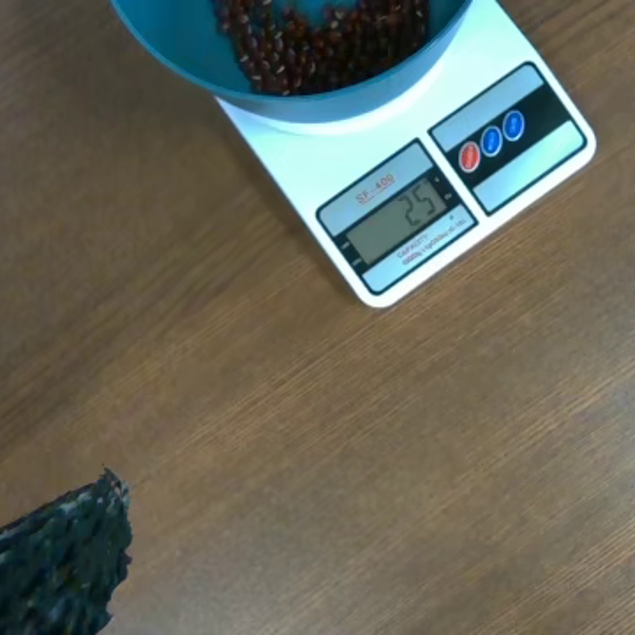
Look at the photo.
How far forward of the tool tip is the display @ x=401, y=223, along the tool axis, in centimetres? In the pointing direction, the distance still to close between the jaws and the display @ x=401, y=223 is 22.2 centimetres.
